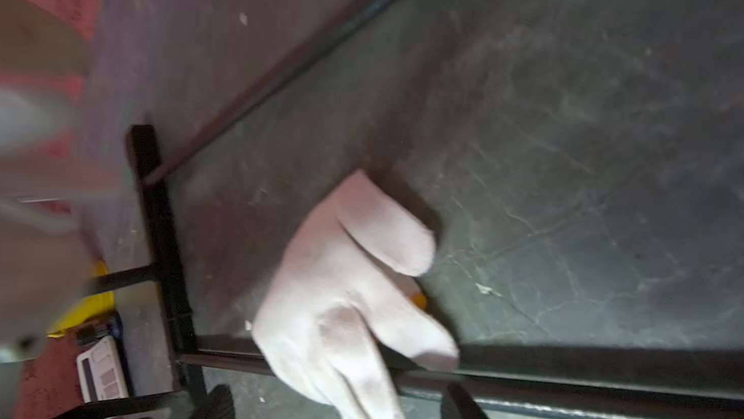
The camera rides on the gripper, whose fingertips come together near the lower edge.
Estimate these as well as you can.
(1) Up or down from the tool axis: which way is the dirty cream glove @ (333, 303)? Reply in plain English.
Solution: Move down.
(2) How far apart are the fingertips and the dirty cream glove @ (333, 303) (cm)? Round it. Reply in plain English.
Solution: Looks like 11 cm.
